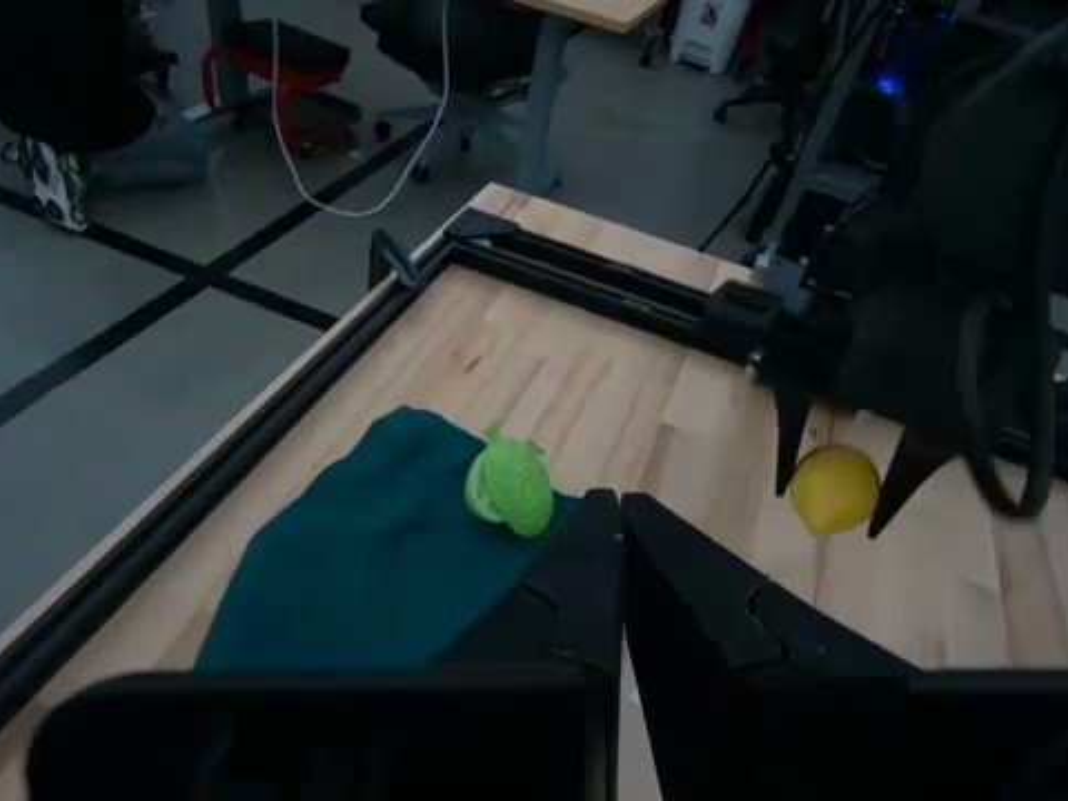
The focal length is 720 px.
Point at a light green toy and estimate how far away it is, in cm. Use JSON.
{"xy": [512, 483], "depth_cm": 47.7}
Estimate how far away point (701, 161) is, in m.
3.288
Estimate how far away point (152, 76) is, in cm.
285.5
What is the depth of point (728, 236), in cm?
278.9
